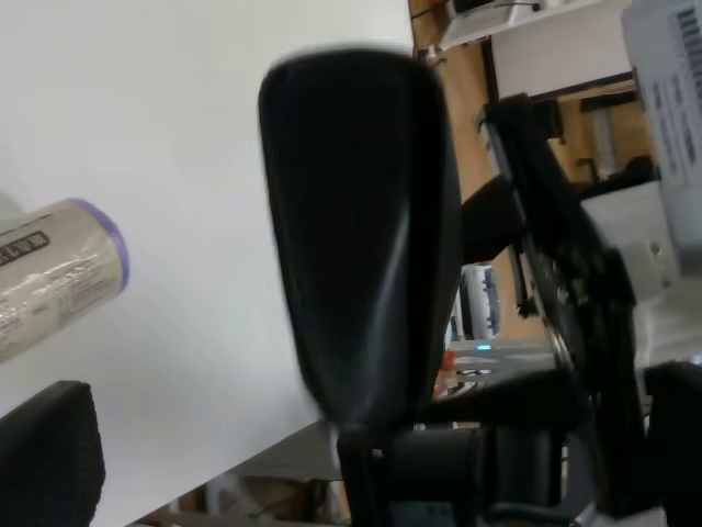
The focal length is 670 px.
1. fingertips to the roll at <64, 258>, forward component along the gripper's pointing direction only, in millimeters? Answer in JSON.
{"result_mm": 211}
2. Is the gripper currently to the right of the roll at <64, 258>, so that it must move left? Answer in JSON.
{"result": true}
